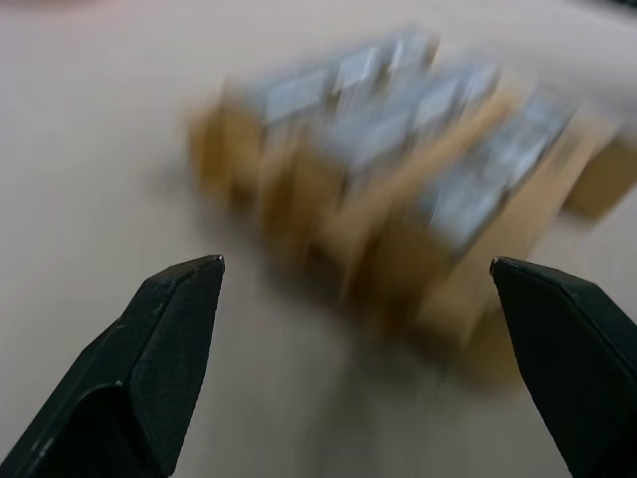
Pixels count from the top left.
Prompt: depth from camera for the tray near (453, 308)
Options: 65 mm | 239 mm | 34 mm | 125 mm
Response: 125 mm

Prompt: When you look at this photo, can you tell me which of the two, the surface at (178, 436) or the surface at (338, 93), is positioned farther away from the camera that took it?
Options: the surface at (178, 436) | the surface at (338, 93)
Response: the surface at (338, 93)

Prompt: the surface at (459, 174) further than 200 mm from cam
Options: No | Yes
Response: No

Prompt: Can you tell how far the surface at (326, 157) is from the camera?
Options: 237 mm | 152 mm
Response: 152 mm

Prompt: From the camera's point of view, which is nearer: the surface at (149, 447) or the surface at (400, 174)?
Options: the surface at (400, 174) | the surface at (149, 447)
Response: the surface at (149, 447)

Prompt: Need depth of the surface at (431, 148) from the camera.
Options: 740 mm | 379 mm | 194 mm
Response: 194 mm

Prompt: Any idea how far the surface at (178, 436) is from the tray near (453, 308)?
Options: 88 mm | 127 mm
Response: 88 mm

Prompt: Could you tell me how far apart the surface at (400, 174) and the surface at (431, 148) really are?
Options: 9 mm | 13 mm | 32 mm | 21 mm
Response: 32 mm

